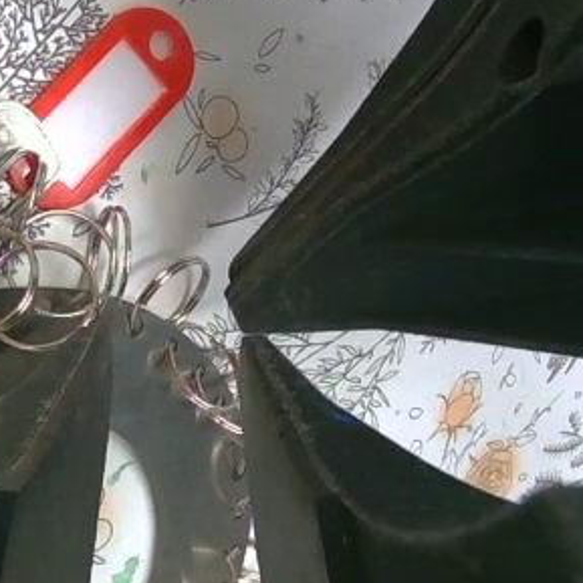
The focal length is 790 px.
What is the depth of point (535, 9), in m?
0.103
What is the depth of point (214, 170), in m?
0.183
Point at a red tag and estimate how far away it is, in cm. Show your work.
Position in the image: (130, 75)
Edge pixels: (64, 71), (139, 142)
Apparent span = sqrt((139 - 64)^2 + (142 - 71)^2) = 103 px
Actual span: about 2.2 cm
Depth = focal length * actual span / apparent span = 790 * 2.2 / 103 = 16.9 cm
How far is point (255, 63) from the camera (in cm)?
18.3
